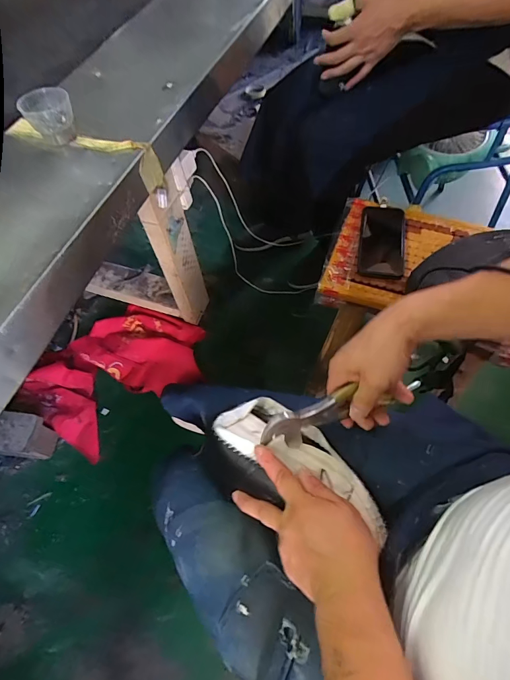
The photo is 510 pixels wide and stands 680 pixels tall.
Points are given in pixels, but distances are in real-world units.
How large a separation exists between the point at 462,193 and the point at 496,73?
62.9 cm

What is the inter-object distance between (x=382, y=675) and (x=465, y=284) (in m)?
0.319

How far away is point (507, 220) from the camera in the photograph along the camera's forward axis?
1.225m

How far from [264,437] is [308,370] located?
2.205 feet

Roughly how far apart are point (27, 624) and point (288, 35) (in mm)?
2314

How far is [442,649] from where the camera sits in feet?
0.862

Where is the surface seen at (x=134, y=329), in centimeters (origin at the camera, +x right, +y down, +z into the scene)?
(-35.7, -3.2, 110.8)

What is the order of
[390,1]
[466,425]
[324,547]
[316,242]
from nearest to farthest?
[324,547]
[466,425]
[390,1]
[316,242]

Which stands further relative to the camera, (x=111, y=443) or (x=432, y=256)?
(x=111, y=443)

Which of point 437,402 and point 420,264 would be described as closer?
point 437,402

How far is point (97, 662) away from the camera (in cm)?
75.9

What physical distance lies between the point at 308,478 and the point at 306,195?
1.126 m

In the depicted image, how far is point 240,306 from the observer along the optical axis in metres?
1.163

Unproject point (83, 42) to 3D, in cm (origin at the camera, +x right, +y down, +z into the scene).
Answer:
(-38.7, -67.2, 84.6)

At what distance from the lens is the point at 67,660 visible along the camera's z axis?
2.490 ft

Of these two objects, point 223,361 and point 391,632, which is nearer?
point 391,632

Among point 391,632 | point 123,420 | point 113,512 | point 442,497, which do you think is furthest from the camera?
point 123,420

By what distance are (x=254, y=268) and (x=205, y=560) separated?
0.929 m

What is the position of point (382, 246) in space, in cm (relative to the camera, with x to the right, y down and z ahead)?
(43.7, -32.1, 128.8)

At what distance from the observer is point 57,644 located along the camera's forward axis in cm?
77.3

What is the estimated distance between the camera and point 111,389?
104.2 centimetres

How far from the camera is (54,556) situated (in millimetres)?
858

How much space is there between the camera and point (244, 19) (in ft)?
2.618
